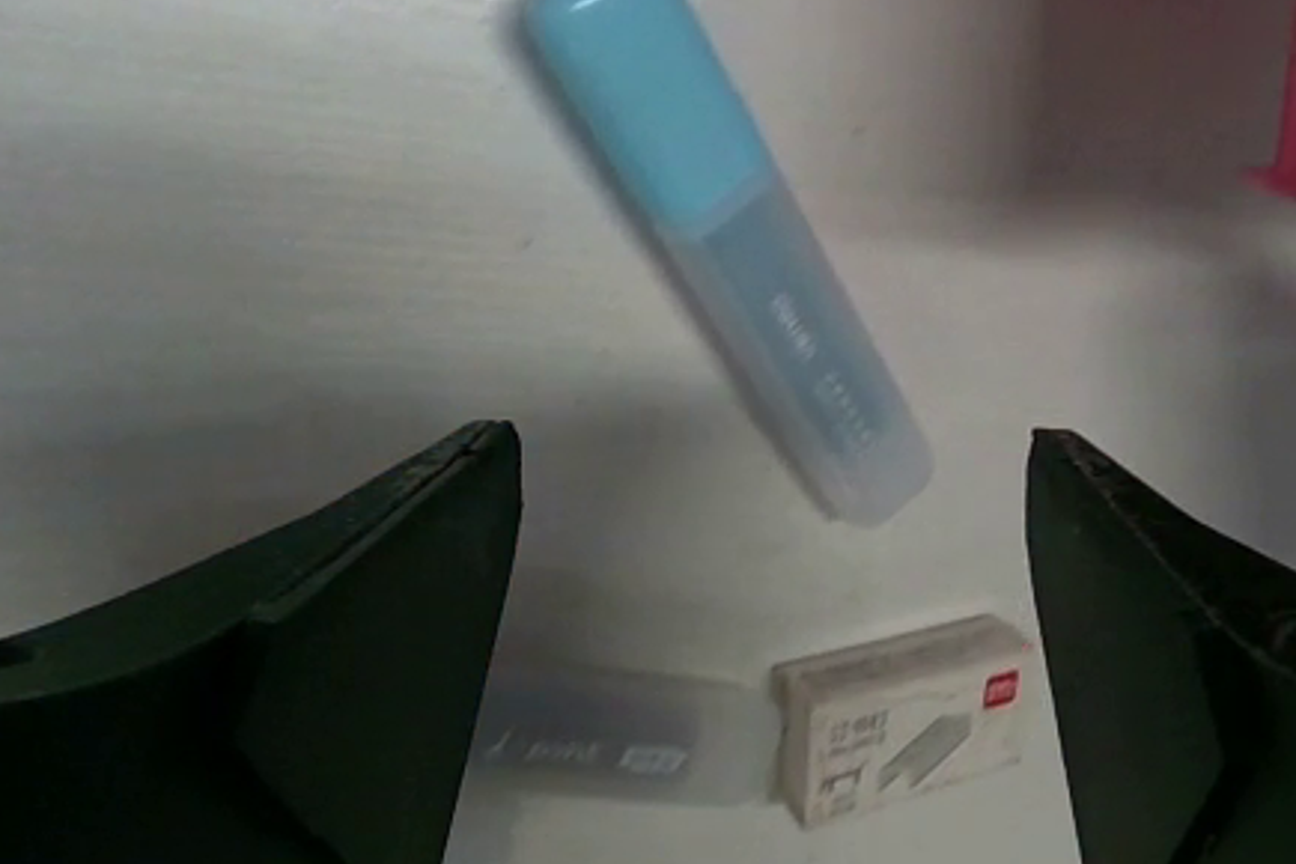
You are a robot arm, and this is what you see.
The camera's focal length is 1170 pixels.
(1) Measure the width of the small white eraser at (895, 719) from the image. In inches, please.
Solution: My estimate is 1.3 in.
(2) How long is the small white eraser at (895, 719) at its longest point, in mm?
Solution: around 55 mm
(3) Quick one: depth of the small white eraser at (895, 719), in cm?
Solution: I'd estimate 23.8 cm.
